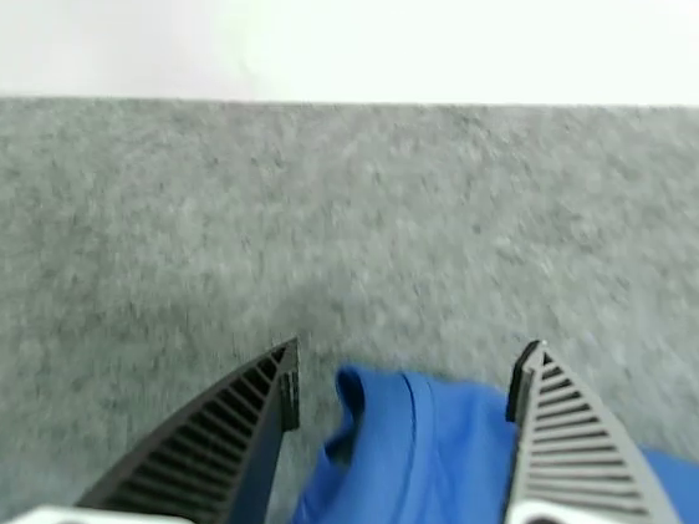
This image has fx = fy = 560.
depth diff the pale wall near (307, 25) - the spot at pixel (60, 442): 4.3 centimeters
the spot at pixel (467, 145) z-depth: 22.2 centimeters
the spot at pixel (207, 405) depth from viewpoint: 10.3 centimeters
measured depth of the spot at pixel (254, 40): 23.5 centimeters
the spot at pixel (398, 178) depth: 21.8 centimeters
